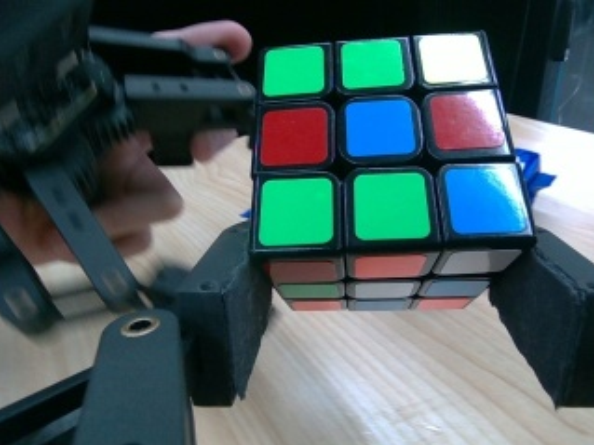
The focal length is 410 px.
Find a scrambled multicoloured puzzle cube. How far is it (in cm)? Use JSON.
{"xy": [391, 220], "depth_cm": 8.0}
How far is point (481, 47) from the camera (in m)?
0.096
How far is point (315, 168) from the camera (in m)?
0.086
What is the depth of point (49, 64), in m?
0.117
